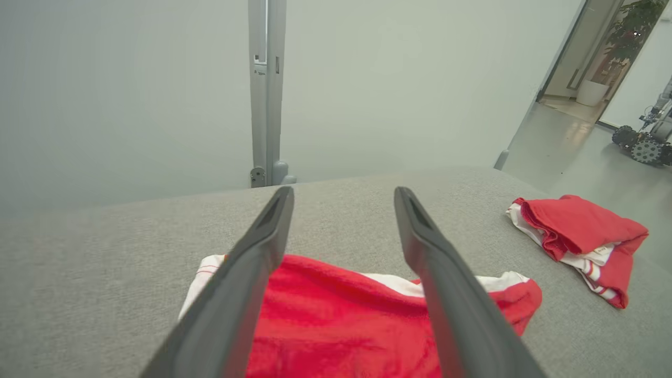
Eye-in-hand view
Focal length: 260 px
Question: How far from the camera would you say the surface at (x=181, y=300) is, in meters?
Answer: The camera is 0.206 m from the surface at (x=181, y=300).

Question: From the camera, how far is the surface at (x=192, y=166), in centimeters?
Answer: Estimated at 58.4 cm.

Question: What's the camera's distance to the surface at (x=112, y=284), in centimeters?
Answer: About 20.9 cm.

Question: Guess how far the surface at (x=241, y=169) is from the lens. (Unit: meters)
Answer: I'd say 0.638 m.

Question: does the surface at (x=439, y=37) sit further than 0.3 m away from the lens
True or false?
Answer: true

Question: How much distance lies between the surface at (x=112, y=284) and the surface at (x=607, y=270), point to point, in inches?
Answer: Around 21.0 in.

